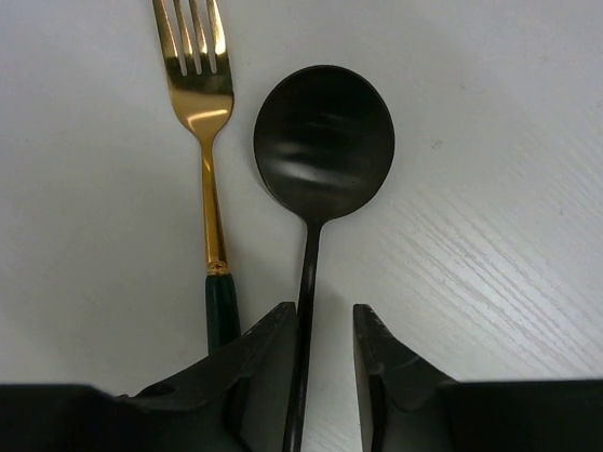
In which horizontal direction in the image should the gripper be moved to increase its clearance from the fork near 198,67?

right

Toward the spoon near 323,127: must the fork near 198,67 shift left or right in the frame?

right

